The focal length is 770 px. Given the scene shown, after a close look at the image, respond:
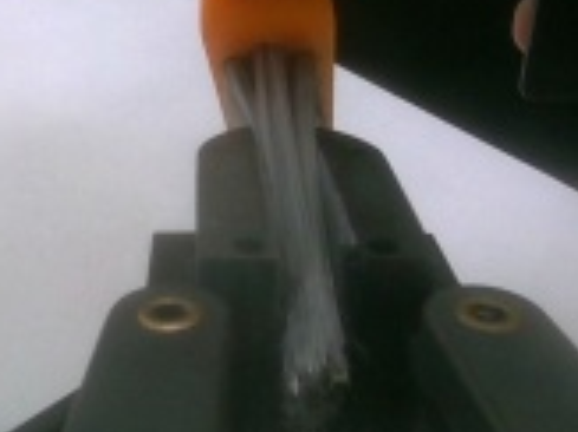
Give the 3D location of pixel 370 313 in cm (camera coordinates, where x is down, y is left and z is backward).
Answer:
(1.0, -0.8, -8.3)

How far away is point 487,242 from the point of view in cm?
38.8

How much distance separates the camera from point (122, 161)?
0.34 metres

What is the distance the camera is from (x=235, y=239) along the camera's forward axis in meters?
0.08

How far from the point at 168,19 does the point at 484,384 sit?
1.395 feet

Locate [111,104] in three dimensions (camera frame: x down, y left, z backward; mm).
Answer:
(-55, 88, -372)

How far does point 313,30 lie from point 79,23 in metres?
0.36

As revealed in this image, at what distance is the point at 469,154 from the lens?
44.9 cm

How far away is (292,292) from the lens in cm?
8.4

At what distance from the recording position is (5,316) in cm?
25.7

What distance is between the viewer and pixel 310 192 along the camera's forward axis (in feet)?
0.30

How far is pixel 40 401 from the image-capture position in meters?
0.24

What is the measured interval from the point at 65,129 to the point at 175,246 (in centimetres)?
27.5

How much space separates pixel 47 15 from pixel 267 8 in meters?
0.36

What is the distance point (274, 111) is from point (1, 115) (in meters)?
0.28

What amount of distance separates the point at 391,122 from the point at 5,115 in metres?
0.22

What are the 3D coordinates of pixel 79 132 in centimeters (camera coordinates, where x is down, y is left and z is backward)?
(-3.8, 9.7, -34.6)

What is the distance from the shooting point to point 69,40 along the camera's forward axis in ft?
1.33
